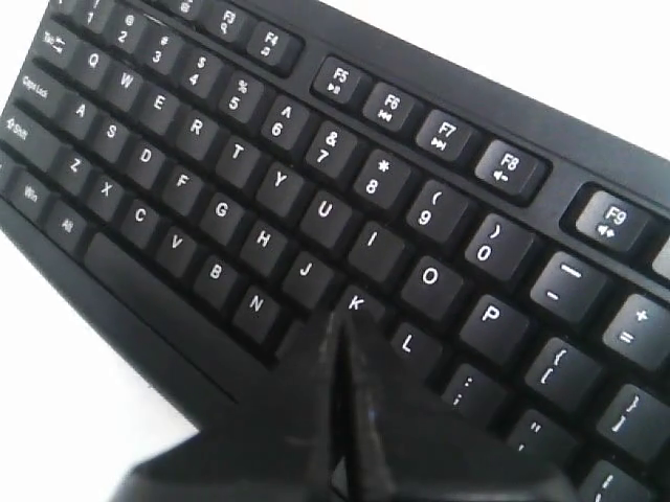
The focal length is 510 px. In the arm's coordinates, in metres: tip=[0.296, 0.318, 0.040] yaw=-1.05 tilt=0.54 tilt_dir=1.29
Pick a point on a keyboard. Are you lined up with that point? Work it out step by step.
Keyboard: at (224, 169)
Spot straight below the gripper: (379, 349)
Error right in the image ≈ -0.056 m
Error up in the image ≈ 0.054 m
Image right, in the arm's axes = (cos(yaw), sin(yaw)) = (cos(-1.05), sin(-1.05)) = (0.498, -0.867)
Image up, in the arm's axes = (-sin(yaw), cos(yaw)) = (0.867, 0.498)
Move = error right · image right + error up · image up = -0.056 · (0.498, -0.867) + 0.054 · (0.867, 0.498) = (0.019, 0.075) m
Goal = tip + move = (0.296, 0.318) + (0.019, 0.075) = (0.315, 0.393) m
Length of the move = √(0.019² + 0.075²) = 0.077 m
Lined up (within 0.02 m)? 0.077 ≥ 0.02, so no
